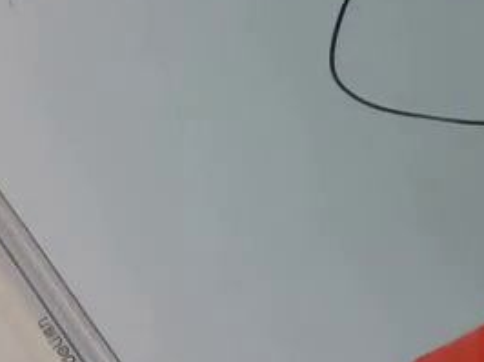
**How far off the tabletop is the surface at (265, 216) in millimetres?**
0mm.

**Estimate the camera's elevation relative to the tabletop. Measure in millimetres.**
380mm.

